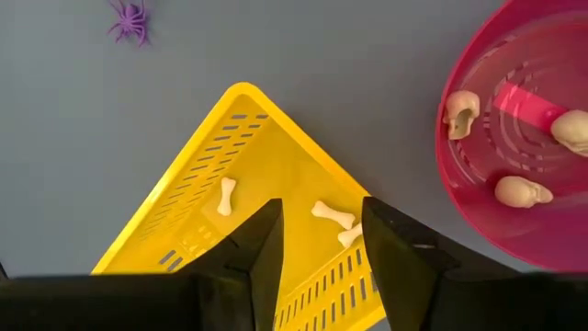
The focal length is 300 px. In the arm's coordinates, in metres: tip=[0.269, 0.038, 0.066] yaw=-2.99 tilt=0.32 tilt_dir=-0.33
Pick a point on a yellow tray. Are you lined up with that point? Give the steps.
Yellow tray: at (248, 146)
Spot straight below the gripper: (347, 172)
Error right in the picture: about -0.059 m
Error up in the picture: about 0.013 m
Picture right, in the arm's axes = (cos(yaw), sin(yaw)) = (cos(-2.99), sin(-2.99)) = (-0.989, -0.151)
Picture up, in the arm's axes = (-sin(yaw), cos(yaw)) = (0.151, -0.989)
Move = error right * picture right + error up * picture up = -0.059 * (-0.989, -0.151) + 0.013 * (0.151, -0.989) = (0.060, -0.004) m
Target = tip + move = (0.269, 0.038) + (0.060, -0.004) = (0.329, 0.034) m
Distance to move = sqrt(0.060^2 + (-0.004)^2) = 0.060 m
Lined up (within 0.02 m)? 0.060 >= 0.02, so no
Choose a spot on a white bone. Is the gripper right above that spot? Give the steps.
White bone: at (322, 211)
Spot straight below the gripper: (347, 172)
Error right in the picture: about -0.014 m
Error up in the picture: about -0.023 m
Picture right, in the arm's axes = (cos(yaw), sin(yaw)) = (cos(-2.99), sin(-2.99)) = (-0.989, -0.151)
Picture up, in the arm's axes = (-sin(yaw), cos(yaw)) = (0.151, -0.989)
Move = error right * picture right + error up * picture up = -0.014 * (-0.989, -0.151) + (-0.023) * (0.151, -0.989) = (0.010, 0.025) m
Target = tip + move = (0.269, 0.038) + (0.010, 0.025) = (0.279, 0.063) m
Distance to move = sqrt(0.010^2 + 0.025^2) = 0.027 m
Lined up (within 0.02 m)? 0.027 >= 0.02, so no
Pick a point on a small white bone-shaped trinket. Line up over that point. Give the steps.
Small white bone-shaped trinket: at (347, 235)
Spot straight below the gripper: (347, 172)
Error right in the picture: about 0.002 m
Error up in the picture: about -0.038 m
Picture right, in the arm's axes = (cos(yaw), sin(yaw)) = (cos(-2.99), sin(-2.99)) = (-0.989, -0.151)
Picture up, in the arm's axes = (-sin(yaw), cos(yaw)) = (0.151, -0.989)
Move = error right * picture right + error up * picture up = 0.002 * (-0.989, -0.151) + (-0.038) * (0.151, -0.989) = (-0.008, 0.037) m
Target = tip + move = (0.269, 0.038) + (-0.008, 0.037) = (0.261, 0.075) m
Distance to move = sqrt((-0.008)^2 + 0.037^2) = 0.038 m
Lined up before the move (within 0.02 m)? 0.038 >= 0.02, so no
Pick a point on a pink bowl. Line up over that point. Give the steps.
Pink bowl: at (521, 67)
Spot straight below the gripper: (347, 172)
Error right in the picture: about 0.079 m
Error up in the picture: about 0.056 m
Picture right, in the arm's axes = (cos(yaw), sin(yaw)) = (cos(-2.99), sin(-2.99)) = (-0.989, -0.151)
Picture up, in the arm's axes = (-sin(yaw), cos(yaw)) = (0.151, -0.989)
Move = error right * picture right + error up * picture up = 0.079 * (-0.989, -0.151) + 0.056 * (0.151, -0.989) = (-0.070, -0.067) m
Target = tip + move = (0.269, 0.038) + (-0.070, -0.067) = (0.199, -0.029) m
Distance to move = sqrt((-0.070)^2 + (-0.067)^2) = 0.097 m
Lined up before the move (within 0.02 m)? 0.097 >= 0.02, so no
